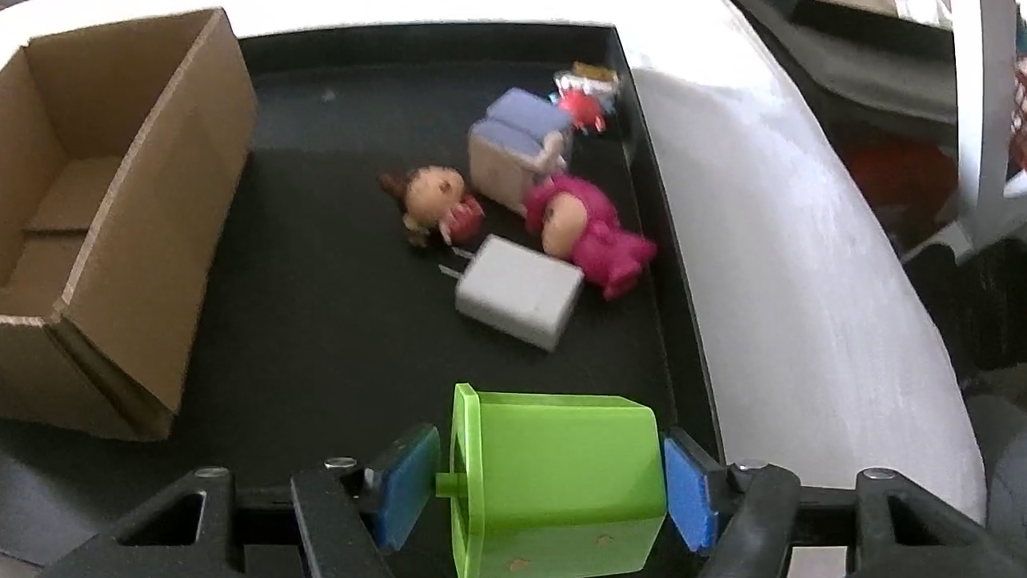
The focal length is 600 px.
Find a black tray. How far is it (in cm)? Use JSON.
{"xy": [340, 326], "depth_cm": 24.0}
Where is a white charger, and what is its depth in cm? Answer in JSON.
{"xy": [520, 302], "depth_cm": 23.4}
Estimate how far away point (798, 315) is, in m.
0.256
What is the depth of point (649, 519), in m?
0.115
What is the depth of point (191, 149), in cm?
21.2
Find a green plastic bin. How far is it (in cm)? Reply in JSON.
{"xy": [560, 486], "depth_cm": 11.2}
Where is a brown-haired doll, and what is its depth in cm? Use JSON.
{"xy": [436, 206], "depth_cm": 25.7}
